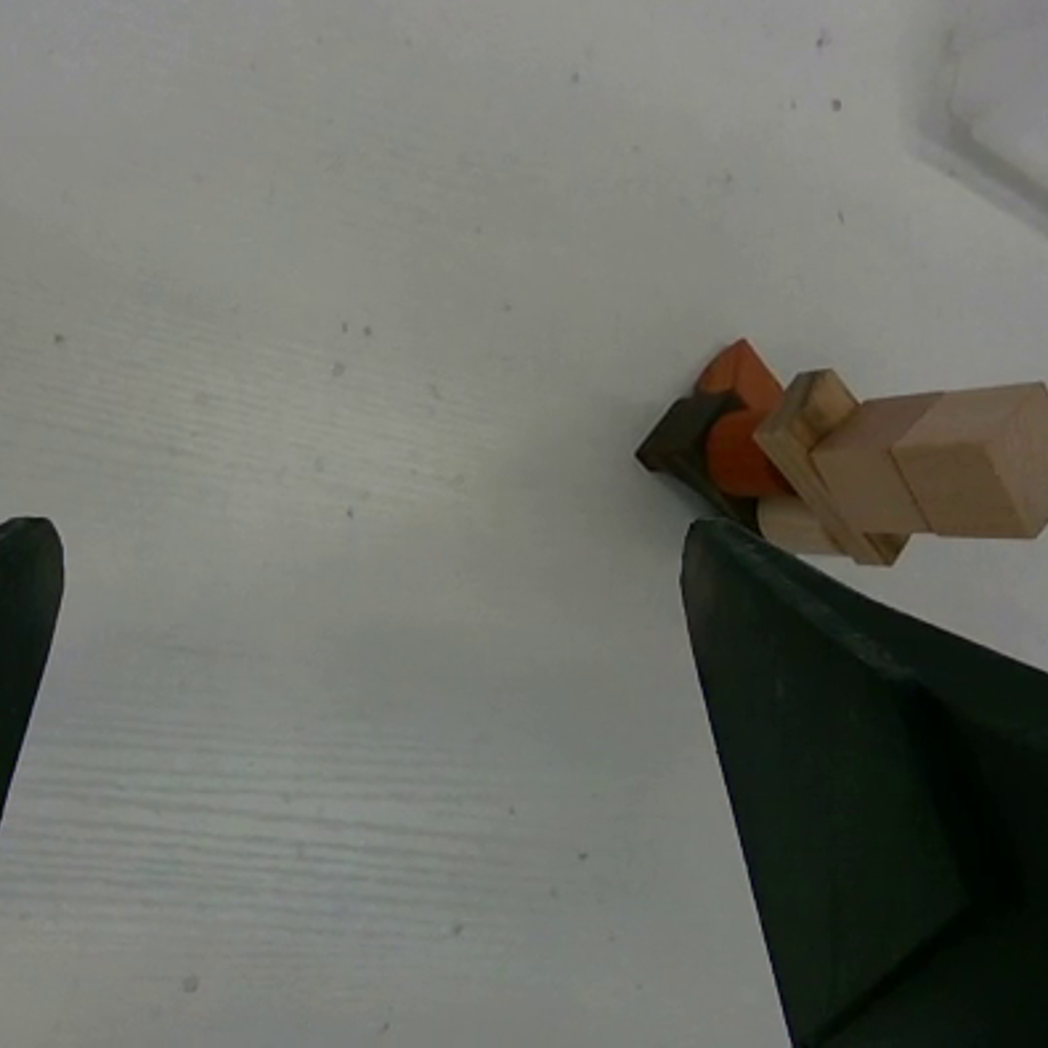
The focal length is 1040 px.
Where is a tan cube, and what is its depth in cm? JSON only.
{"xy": [988, 462], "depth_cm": 26.7}
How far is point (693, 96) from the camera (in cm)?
40.1
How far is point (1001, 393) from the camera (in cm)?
27.9
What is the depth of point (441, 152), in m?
0.352
